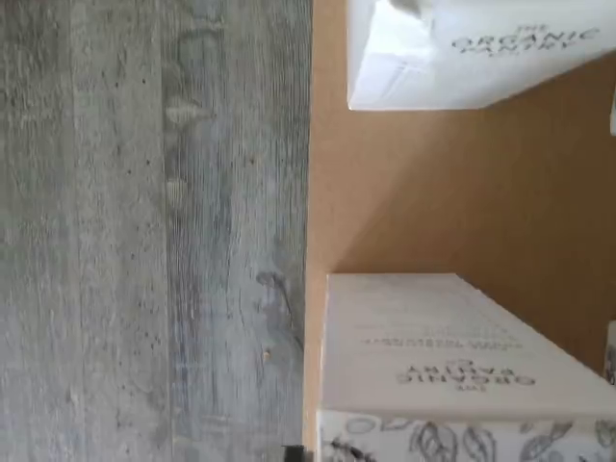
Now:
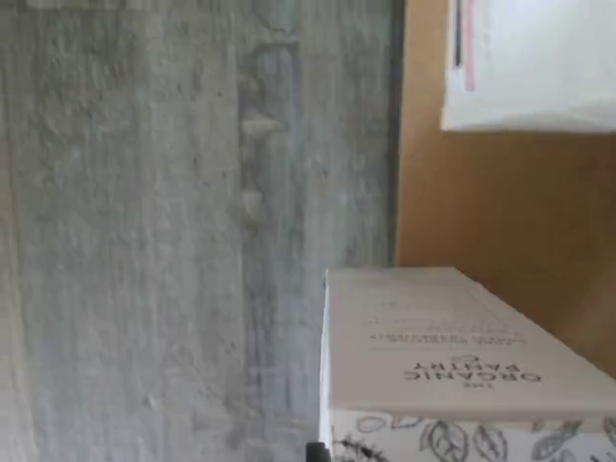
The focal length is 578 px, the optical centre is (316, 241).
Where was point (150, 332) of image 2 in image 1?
[72, 324]
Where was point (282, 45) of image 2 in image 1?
[207, 32]
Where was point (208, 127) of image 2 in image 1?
[132, 114]
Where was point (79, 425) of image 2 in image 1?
[0, 420]
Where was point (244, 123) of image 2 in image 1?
[169, 110]
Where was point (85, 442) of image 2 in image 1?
[6, 438]
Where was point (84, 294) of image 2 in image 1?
[5, 283]
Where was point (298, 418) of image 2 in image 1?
[226, 415]
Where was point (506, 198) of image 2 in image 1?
[415, 178]
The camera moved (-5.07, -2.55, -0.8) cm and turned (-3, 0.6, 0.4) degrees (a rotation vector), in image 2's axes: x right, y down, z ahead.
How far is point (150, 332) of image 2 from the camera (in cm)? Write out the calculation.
In image 1: (72, 324)
Lens distortion: small
With the camera's turn undone = (72, 324) rotated by (3, -0.6, -0.4) degrees = (67, 295)
Parallax in x = 67 - 150 = -83 px
Pixels from centre = 67 - 316 = -249 px
Depth = (focal length · move right - pixels from centre · move ahead) / parallax = (578 · (-5.07) - (-249) · (-0.8)) / (-83) = (-2930.46 - 199.2) / (-83) = -3129.66 / (-83) = 37.7 cm
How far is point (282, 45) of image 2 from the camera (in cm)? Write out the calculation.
In image 1: (207, 32)
Lens distortion: small
With the camera's turn undone = (207, 32) rotated by (3, -0.6, -0.4) degrees = (197, -3)
Parallax in x = 197 - 282 = -85 px
Pixels from centre = 197 - 316 = -119 px
Depth = (focal length · move right - pixels from centre · move ahead) / parallax = (578 · (-5.07) - (-119) · (-0.8)) / (-85) = (-2930.46 - 95.2) / (-85) = -3025.66 / (-85) = 35.6 cm
